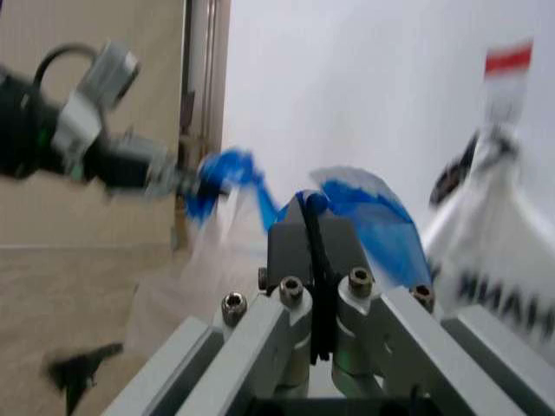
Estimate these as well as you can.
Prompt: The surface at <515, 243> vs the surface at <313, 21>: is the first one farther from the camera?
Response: No

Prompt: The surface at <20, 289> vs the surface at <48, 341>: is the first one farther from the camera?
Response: Yes

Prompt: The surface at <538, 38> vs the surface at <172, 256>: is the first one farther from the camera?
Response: No

